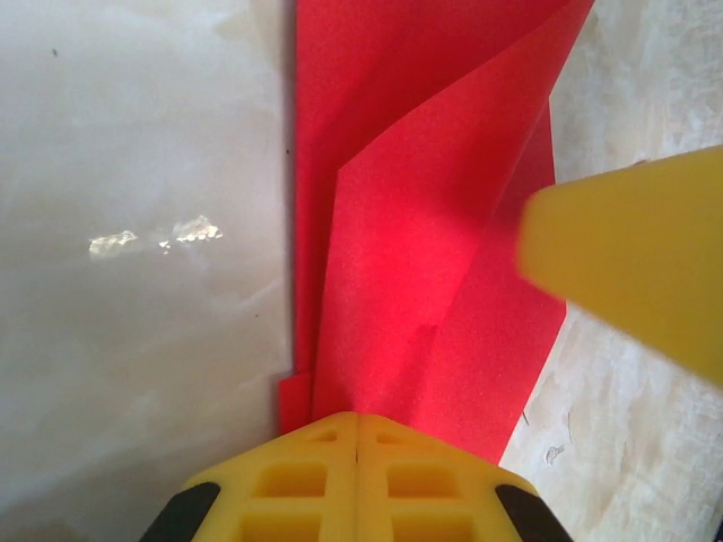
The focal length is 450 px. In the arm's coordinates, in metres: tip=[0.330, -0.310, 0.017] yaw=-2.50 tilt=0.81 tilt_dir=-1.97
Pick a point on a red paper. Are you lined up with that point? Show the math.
Red paper: at (423, 332)
Spot straight below the gripper: (346, 431)
Error right in the image ≈ 0.018 m
Error up in the image ≈ 0.020 m
Image right, in the arm's axes = (cos(yaw), sin(yaw)) = (cos(-2.50), sin(-2.50)) = (-0.801, -0.598)
Image up, in the arm's axes = (-sin(yaw), cos(yaw)) = (0.598, -0.801)
Move = error right * image right + error up * image up = 0.018 * (-0.801, -0.598) + 0.020 * (0.598, -0.801) = (-0.002, -0.027) m
New position = tip + move = (0.330, -0.310) + (-0.002, -0.027) = (0.328, -0.337) m
Length of the move = sqrt((-0.002)^2 + (-0.027)^2) = 0.027 m
Lined up (within 0.02 m)? 0.027 >= 0.02, so no
